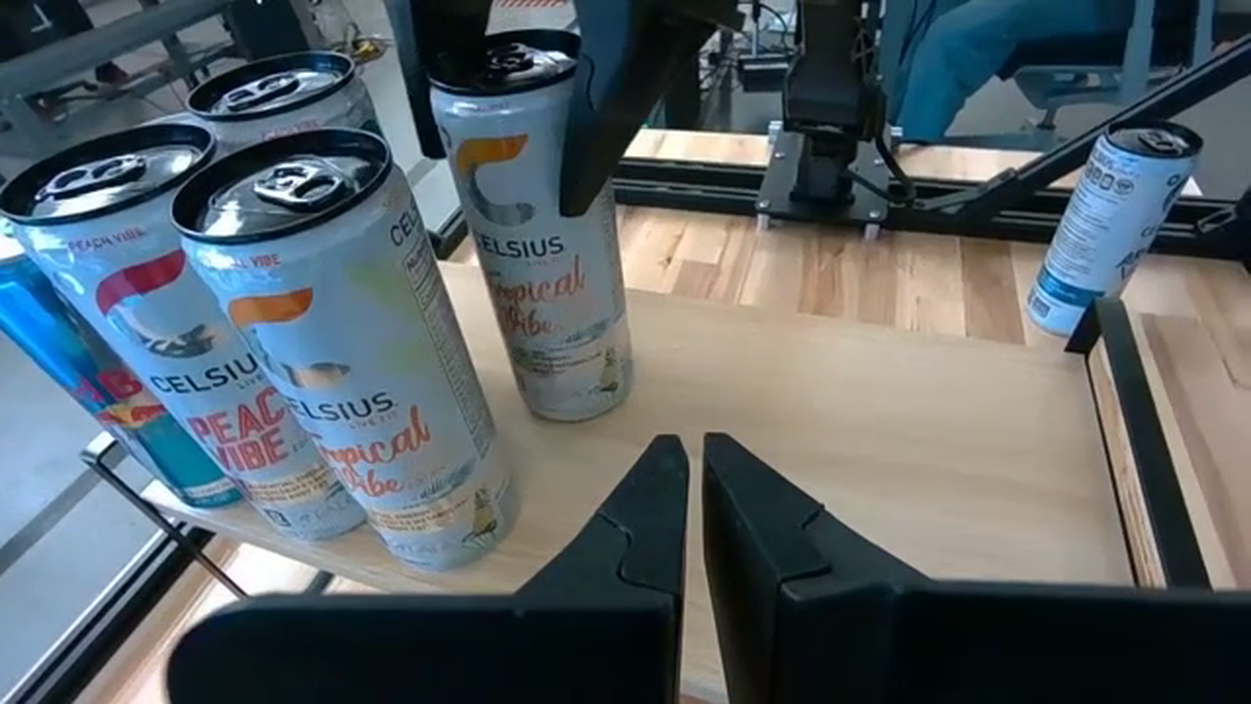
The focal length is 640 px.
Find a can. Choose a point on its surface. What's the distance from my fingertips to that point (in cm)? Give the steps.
Where the fingertips would meet: pixel (688, 468), depth: about 11.0 cm
Can: pixel (550, 255), depth: about 22.9 cm
Ahead = object depth - fingertip depth = 22.9 - 11.0 = 11.9 cm
Right of the fingertips: about -3.9 cm
Down from the fingertips: about -5.6 cm
Straight-line distance = sqrt(ahead^2 + right^2 + down^2) = sqrt(11.9^2 + (-3.9)^2 + (-5.6)^2) = 13.7 cm
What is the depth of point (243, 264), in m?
0.144
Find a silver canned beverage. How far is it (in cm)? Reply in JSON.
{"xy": [288, 94], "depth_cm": 20.9}
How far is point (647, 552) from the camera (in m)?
0.065
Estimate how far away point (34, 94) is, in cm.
275.5
